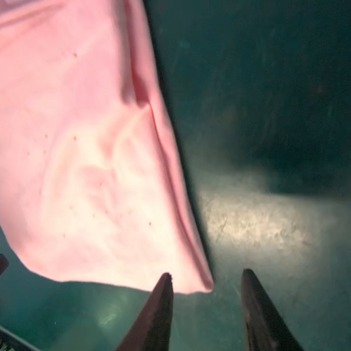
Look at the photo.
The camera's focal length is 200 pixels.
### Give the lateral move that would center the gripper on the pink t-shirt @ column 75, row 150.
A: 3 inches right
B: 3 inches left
B

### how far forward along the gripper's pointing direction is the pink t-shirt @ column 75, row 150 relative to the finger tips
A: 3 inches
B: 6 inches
A

